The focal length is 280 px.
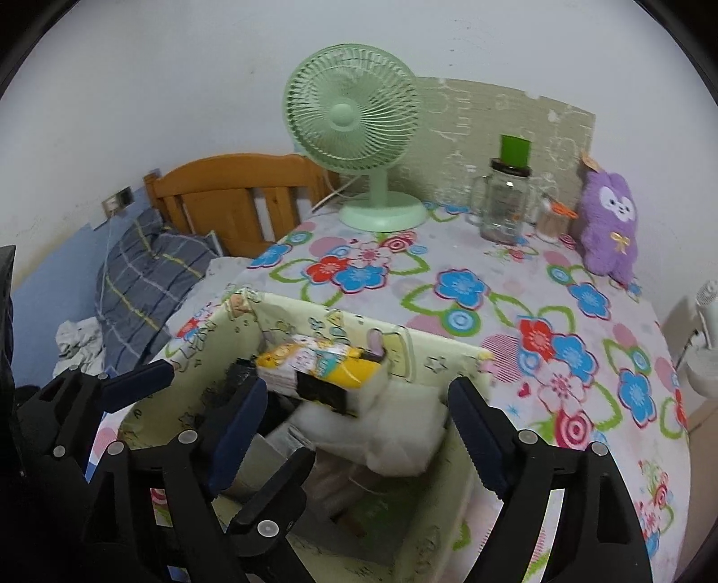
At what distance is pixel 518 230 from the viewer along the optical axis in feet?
1.336

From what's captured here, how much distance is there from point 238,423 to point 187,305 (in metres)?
0.516

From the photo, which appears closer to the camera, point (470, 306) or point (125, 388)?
point (125, 388)

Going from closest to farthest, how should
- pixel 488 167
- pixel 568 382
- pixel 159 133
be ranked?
1. pixel 568 382
2. pixel 488 167
3. pixel 159 133

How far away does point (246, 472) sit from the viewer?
5.38 inches

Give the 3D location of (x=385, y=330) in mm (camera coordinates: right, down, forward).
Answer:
(18, 14, 173)

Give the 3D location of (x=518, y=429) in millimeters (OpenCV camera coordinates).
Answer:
(146, 110, 201)

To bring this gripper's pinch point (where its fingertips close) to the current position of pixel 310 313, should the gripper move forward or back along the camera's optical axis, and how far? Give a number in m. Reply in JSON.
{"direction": "forward", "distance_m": 0.060}

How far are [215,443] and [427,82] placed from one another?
62.2 centimetres

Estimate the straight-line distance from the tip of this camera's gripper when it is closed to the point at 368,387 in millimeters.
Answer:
20

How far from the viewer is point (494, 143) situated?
434 millimetres

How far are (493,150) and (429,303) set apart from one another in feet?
1.254

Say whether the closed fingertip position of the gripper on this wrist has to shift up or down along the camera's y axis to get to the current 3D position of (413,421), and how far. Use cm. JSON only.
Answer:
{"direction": "down", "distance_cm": 2.6}

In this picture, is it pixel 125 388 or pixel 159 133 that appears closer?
pixel 125 388

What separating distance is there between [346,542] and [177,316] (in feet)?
1.723

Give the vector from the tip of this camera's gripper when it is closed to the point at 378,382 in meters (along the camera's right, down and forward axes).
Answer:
(0.012, 0.009, 0.033)

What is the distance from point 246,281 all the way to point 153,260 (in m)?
0.697

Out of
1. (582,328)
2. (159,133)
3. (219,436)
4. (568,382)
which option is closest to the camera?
(219,436)

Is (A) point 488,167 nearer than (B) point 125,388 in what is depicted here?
No

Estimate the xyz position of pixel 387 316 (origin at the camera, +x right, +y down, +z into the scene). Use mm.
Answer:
(36, 11, 321)

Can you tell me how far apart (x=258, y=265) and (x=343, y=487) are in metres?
0.369

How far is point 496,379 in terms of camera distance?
0.801 ft

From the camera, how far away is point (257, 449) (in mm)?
127

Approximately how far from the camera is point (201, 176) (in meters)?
0.753

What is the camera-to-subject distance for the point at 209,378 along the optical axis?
0.611 ft

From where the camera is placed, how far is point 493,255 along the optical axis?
40.4cm

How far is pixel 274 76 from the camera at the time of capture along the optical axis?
485 millimetres
